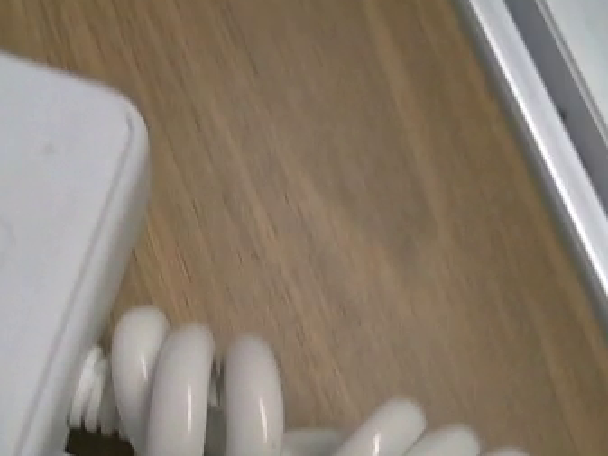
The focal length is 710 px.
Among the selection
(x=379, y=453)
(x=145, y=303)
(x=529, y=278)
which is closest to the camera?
(x=379, y=453)

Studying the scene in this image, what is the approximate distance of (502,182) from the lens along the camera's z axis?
14.6cm

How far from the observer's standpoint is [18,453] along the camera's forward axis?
0.080 metres

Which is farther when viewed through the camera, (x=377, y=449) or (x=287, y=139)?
(x=287, y=139)

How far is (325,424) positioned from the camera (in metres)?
0.119

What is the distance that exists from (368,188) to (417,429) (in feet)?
0.199

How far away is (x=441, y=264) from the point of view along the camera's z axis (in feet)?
0.445

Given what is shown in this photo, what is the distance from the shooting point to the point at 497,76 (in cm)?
15.6

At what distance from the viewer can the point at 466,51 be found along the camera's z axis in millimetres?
156

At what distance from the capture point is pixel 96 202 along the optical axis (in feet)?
0.306

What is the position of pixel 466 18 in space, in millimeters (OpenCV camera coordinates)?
(35, -45, 160)

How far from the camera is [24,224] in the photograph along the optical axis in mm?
89

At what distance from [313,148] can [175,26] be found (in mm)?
36

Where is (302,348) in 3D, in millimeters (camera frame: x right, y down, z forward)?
(0, 21, 123)

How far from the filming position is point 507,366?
5.16 inches

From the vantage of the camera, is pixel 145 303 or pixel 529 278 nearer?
pixel 145 303

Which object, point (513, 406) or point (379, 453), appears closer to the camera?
point (379, 453)

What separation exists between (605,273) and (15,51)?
121 millimetres

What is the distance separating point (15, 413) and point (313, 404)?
0.174 feet

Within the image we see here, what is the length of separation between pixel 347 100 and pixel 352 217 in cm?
2.5

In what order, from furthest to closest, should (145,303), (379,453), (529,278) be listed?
1. (529,278)
2. (145,303)
3. (379,453)

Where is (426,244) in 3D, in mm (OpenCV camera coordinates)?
(23, 3, 136)
